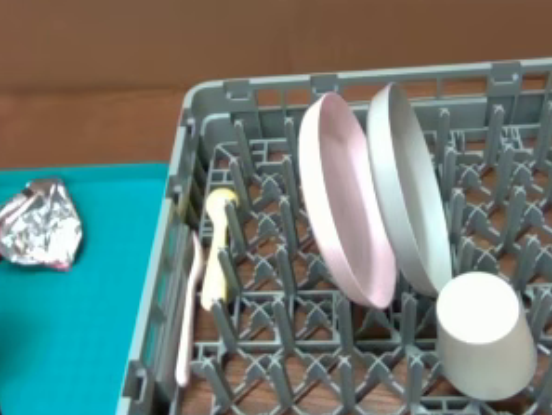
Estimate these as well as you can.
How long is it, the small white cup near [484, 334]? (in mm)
100
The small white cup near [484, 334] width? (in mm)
67
